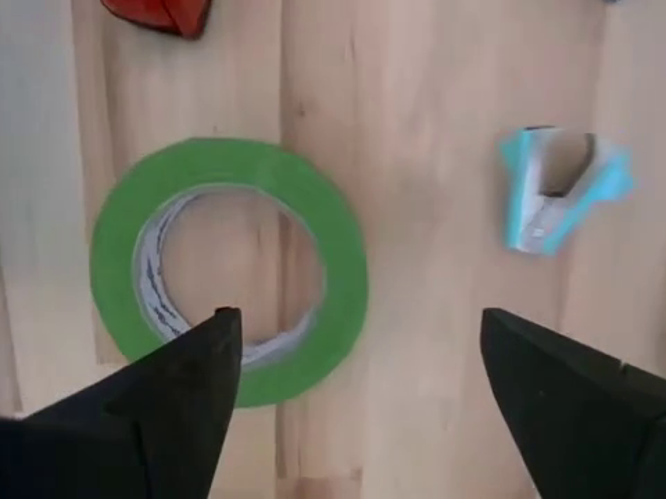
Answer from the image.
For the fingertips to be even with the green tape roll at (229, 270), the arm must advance 10.1 cm.
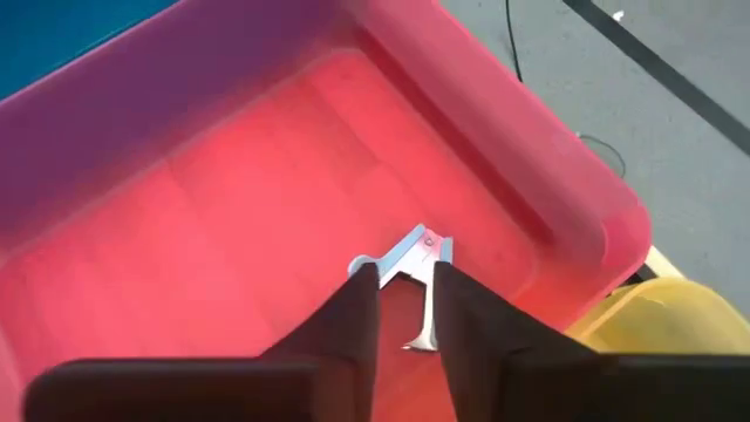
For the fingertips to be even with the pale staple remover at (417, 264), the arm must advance 5.3 cm.
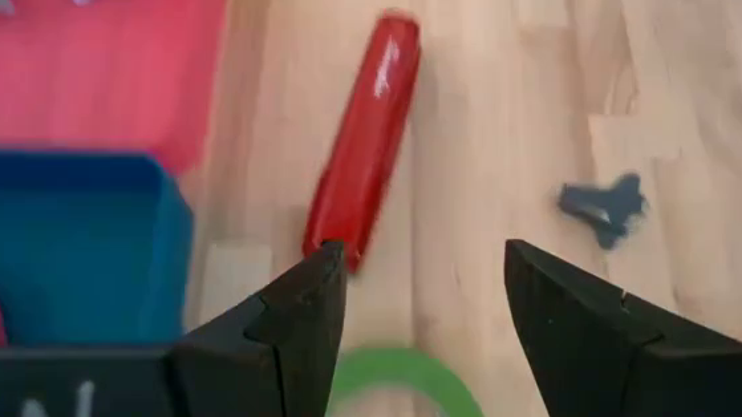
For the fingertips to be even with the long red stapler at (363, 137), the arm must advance 15.0 cm.
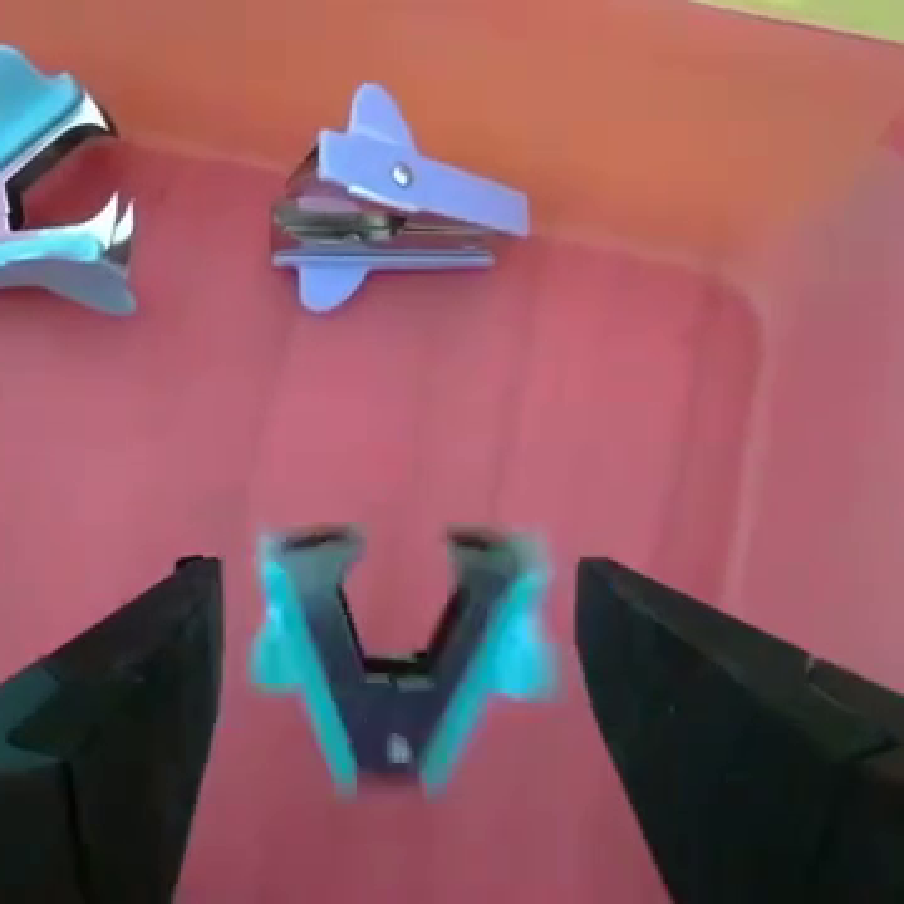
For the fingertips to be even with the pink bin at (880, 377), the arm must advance 4.8 cm.
